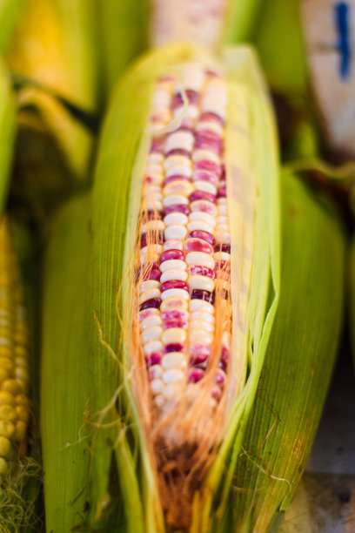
The camera sees the surface at (258, 282) at a depth of 30.0 cm.
The camera is separated from the surface at (53, 455) by 29.1 cm.
The z-distance from the camera to the surface at (119, 208) is 31.1 cm.
The estimated distance from the green husk leaf at (67, 374) to the surface at (258, 282) is 8.5 cm.
